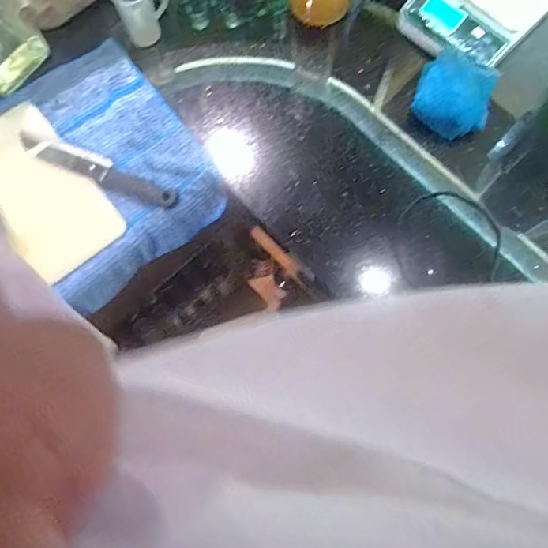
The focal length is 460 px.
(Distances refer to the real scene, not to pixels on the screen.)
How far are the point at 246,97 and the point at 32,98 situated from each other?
19.48 inches

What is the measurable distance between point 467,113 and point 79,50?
566 mm

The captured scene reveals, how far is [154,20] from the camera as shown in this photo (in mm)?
664

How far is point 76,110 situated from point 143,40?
0.471 feet

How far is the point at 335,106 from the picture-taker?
1005 millimetres

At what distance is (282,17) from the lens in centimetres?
91.5

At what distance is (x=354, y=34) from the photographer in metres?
0.900

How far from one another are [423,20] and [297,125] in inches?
15.92

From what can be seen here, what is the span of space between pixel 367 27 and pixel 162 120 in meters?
0.477

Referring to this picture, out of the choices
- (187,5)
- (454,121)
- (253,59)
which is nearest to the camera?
(454,121)

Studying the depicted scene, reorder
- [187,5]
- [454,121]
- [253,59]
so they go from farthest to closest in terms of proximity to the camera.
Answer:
[253,59], [187,5], [454,121]

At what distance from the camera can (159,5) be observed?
0.645 m

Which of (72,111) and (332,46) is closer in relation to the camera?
(72,111)

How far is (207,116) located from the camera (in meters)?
1.087

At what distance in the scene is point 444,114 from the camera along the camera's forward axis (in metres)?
0.629

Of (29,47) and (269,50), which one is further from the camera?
(269,50)

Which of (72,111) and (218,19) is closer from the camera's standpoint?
(72,111)

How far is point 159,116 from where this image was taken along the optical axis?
0.663 meters

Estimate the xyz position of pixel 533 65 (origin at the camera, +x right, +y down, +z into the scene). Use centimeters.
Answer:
(42.5, -34.1, 75.5)

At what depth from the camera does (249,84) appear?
102.1 cm

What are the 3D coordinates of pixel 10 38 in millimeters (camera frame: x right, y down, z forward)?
(-397, -355, 695)

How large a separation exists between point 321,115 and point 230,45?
24.5 cm

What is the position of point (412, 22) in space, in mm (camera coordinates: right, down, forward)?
(209, -379, 694)
